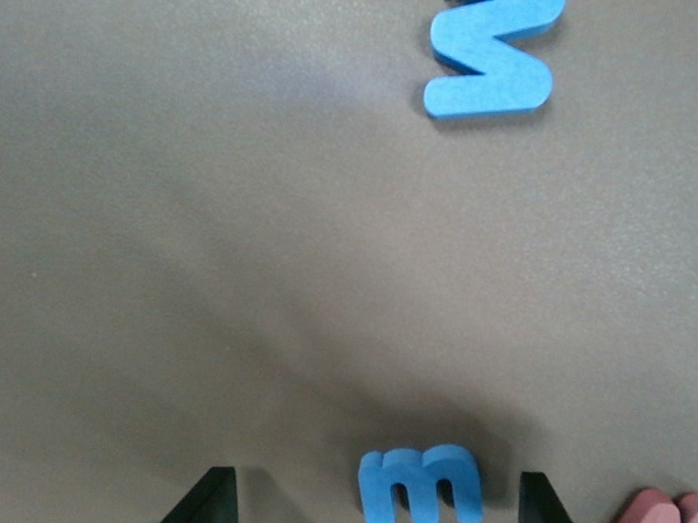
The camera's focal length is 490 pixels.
the blue foam letter seen at [419, 470] left/right of gripper = right
